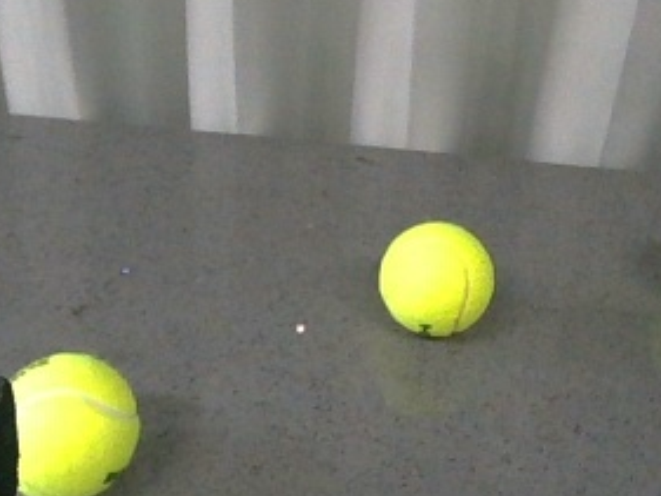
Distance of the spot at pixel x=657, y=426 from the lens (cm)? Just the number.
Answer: 50.8
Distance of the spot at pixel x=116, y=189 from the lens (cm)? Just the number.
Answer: 68.4
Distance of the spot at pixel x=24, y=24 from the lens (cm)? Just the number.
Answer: 73.5
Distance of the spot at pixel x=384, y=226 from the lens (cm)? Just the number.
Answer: 66.3
